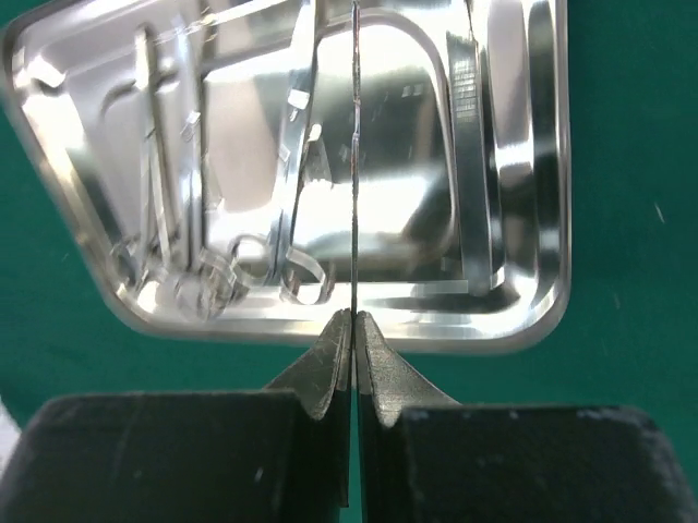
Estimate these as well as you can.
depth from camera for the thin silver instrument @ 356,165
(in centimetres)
16.9 cm
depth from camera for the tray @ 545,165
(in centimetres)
14.4 cm
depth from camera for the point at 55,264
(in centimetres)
27.5 cm
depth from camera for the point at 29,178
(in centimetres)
24.5 cm
